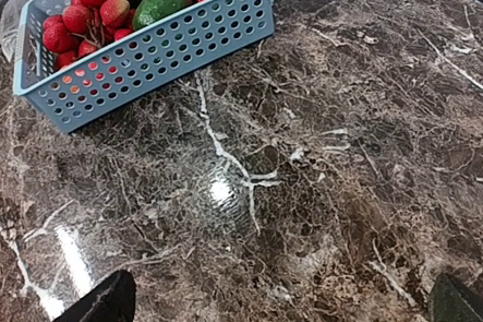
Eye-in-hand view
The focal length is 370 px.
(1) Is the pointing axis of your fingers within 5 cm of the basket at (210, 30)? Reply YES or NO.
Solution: NO
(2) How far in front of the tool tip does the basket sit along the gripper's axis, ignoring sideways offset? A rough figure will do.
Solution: 31 cm more.
